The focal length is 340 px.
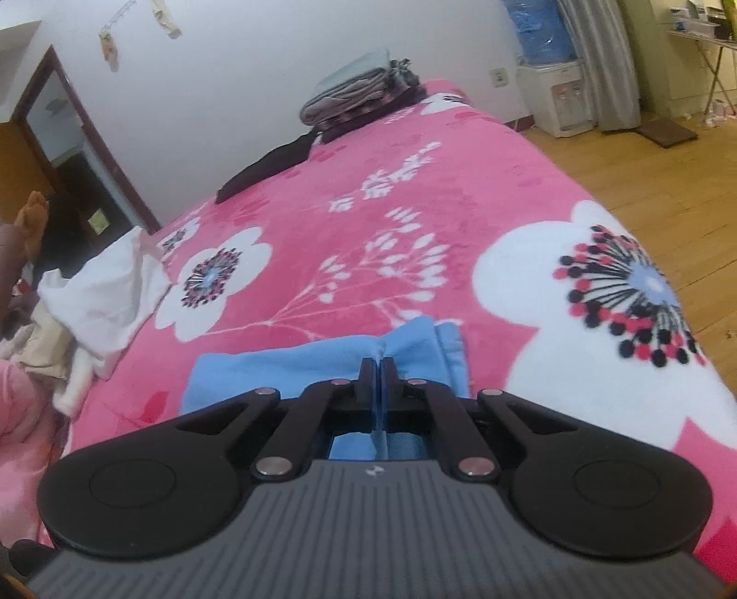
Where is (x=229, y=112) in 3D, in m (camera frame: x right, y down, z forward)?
(-0.765, -0.937, 1.511)

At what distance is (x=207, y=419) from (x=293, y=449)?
25 millimetres

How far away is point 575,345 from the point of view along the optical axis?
6.06 inches

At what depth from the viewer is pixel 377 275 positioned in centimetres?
28.2

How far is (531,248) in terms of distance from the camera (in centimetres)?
21.9

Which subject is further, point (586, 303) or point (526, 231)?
point (526, 231)

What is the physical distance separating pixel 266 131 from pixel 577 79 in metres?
1.53

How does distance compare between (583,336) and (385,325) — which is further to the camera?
(385,325)

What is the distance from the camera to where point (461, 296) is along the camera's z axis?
21.9 cm

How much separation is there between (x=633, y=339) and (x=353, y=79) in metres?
0.73

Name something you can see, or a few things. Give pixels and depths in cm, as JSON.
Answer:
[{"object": "white cloth", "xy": [106, 295], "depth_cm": 44.6}]

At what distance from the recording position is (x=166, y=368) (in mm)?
343

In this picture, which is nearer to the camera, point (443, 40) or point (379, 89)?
point (379, 89)

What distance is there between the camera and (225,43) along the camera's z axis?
4.157 ft

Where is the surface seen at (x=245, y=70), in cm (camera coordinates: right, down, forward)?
(-64.8, -110.4, 137.3)

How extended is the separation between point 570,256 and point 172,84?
2.03 m

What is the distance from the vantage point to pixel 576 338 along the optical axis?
6.14 inches

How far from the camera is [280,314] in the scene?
12.29 inches
